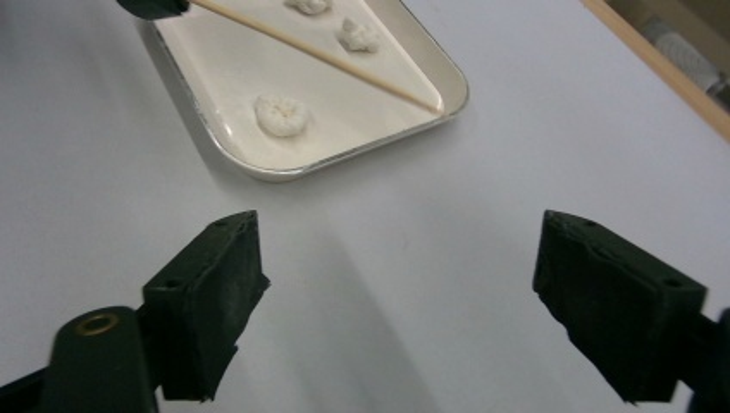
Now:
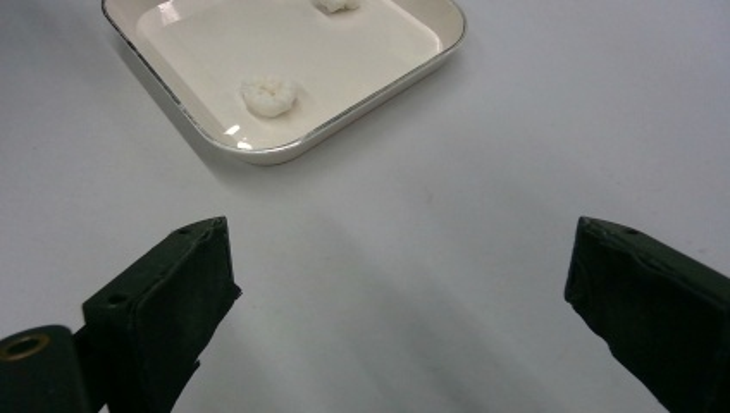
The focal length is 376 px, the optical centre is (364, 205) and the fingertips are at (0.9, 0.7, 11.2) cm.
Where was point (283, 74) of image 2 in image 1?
[297, 99]
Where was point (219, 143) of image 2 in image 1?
[228, 153]
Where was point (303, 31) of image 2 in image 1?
[322, 62]
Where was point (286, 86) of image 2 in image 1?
[299, 112]
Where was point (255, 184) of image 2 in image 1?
[251, 197]
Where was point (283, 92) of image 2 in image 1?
[295, 116]
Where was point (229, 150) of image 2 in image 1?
[236, 162]
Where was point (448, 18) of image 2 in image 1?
[454, 84]
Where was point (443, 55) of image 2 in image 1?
[445, 119]
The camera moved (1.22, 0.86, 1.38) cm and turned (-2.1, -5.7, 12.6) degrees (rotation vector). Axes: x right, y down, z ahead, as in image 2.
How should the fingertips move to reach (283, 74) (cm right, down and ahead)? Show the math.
Same point in image 1: (297, 99)
Lens distortion: small
Without the rotation = (297, 99) rotated by (2.1, 5.7, -12.6) degrees = (311, 99)
Parallax in x = 311 - 283 = 28 px
Pixels from centre = 311 - 364 = -53 px
Depth = (focal length * move right - pixels from centre * move ahead) / parallax = (376 * 1.22 - (-53) * 1.38) / 28 = (458.72 - (-73.14)) / 28 = 531.86 / 28 = 19.0 cm
Right of the camera = (x - centre x) * depth / focal length = (283 - 364) * 19.0 / 376 = -4.1 cm
Down from the camera = (y - centre y) * depth / focal length = (74 - 205) * 19.0 / 376 = -6.6 cm
Offset = (right, down, depth) - fingertips = (-4.1, -6.6, 19.0) - (0.9, 0.7, 11.2) = (-5.0, -7.3, 7.8) cm
Between the fingers? no
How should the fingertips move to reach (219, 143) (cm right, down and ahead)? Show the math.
Same point in image 1: (228, 153)
Lens distortion: small
Without the rotation = (228, 153) rotated by (2.1, 5.7, -12.6) degrees = (259, 167)
Parallax in x = 259 - 219 = 40 px
Pixels from centre = 259 - 364 = -105 px
Depth = (focal length * move right - pixels from centre * move ahead) / parallax = (376 * 1.22 - (-105) * 1.38) / 40 = (458.72 - (-144.9)) / 40 = 603.62 / 40 = 15.1 cm
Right of the camera = (x - centre x) * depth / focal length = (219 - 364) * 15.1 / 376 = -5.8 cm
Down from the camera = (y - centre y) * depth / focal length = (143 - 205) * 15.1 / 376 = -2.5 cm
Offset = (right, down, depth) - fingertips = (-5.8, -2.5, 15.1) - (0.9, 0.7, 11.2) = (-6.7, -3.2, 3.9) cm
Between the fingers? no
